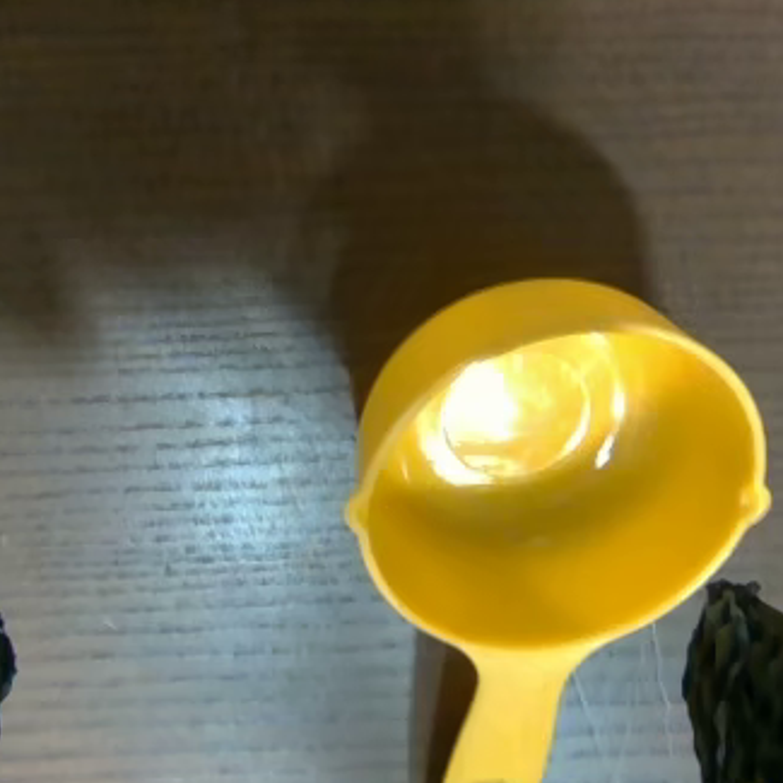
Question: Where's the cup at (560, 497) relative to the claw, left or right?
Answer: right

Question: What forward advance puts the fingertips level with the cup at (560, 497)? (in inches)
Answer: 2.2 in

